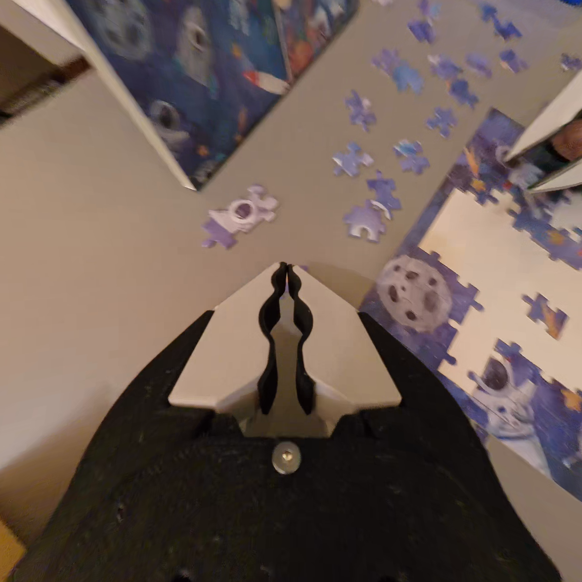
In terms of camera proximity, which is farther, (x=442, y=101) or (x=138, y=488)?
(x=442, y=101)

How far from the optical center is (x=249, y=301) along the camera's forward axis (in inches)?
4.01

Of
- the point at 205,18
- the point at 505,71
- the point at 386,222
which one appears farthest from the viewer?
the point at 505,71

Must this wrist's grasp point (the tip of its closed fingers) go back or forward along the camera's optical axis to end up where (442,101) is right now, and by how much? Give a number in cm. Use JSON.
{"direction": "forward", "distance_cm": 11.1}

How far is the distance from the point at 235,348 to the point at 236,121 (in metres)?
0.205

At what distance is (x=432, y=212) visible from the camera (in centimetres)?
22.6

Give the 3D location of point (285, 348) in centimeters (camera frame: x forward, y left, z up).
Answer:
(18.0, 0.4, -4.2)

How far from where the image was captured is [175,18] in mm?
142

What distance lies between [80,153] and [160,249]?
0.352ft

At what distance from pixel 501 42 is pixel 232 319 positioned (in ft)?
1.552

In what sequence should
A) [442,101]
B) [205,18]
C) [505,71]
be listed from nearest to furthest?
[205,18] → [442,101] → [505,71]

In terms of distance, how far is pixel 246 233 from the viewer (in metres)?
0.199

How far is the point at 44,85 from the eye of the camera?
213mm

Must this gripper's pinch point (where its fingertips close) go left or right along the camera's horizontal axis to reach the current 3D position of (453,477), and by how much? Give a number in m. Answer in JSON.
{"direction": "right", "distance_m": 0.034}

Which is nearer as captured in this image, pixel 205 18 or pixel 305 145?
pixel 205 18

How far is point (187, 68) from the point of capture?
0.158 meters

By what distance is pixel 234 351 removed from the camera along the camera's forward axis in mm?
79

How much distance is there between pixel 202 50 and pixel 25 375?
23.9 cm

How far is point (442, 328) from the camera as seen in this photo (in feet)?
0.651

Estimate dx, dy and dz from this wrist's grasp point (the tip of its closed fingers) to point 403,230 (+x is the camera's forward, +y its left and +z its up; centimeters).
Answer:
(6.5, -10.0, 3.9)

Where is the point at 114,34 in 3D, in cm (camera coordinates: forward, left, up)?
(12.3, 8.9, 13.0)

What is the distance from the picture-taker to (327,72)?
0.254 meters

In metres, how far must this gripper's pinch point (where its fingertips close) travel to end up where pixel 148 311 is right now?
0.108

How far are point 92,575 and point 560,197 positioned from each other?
0.396 m

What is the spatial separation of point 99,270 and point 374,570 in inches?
8.46

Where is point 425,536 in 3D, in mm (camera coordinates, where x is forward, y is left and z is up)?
(41, -22, -41)
